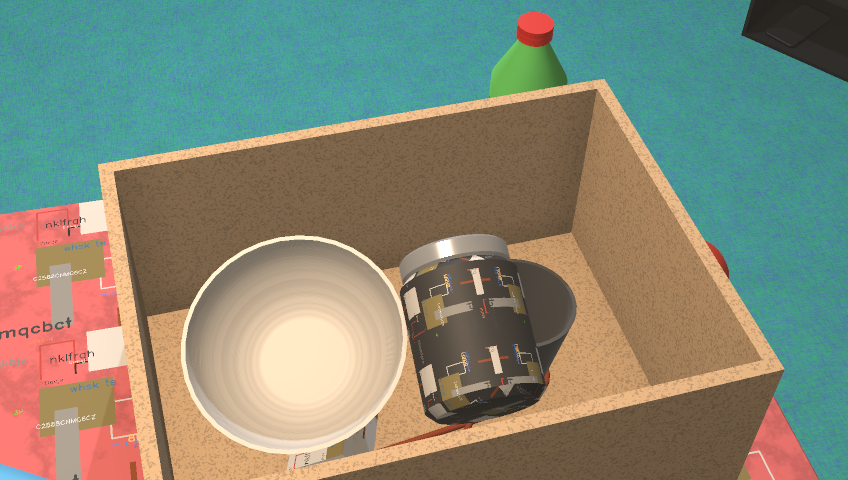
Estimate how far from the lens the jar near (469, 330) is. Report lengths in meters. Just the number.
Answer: 0.730
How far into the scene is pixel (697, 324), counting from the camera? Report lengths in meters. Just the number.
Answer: 0.821
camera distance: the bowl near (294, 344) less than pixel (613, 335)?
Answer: yes
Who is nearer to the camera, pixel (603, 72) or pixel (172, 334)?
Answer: pixel (172, 334)
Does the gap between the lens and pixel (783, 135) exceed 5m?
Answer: no
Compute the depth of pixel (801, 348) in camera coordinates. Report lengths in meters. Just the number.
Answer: 1.881
